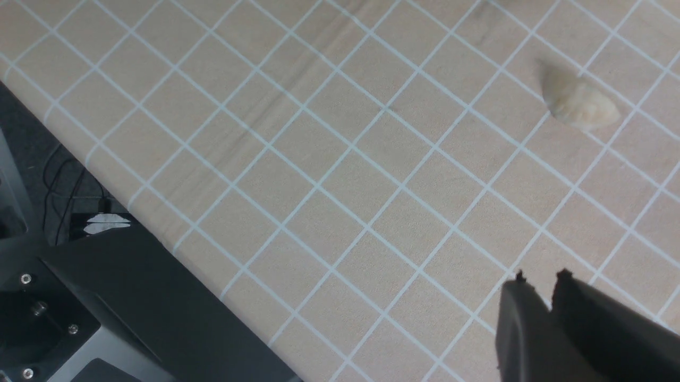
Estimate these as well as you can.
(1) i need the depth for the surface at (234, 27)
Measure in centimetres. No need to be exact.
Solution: 38cm
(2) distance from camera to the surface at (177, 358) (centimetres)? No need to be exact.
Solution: 55cm
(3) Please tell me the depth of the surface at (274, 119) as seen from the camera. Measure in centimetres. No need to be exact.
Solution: 37cm
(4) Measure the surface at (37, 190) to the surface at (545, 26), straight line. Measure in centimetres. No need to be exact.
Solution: 127cm
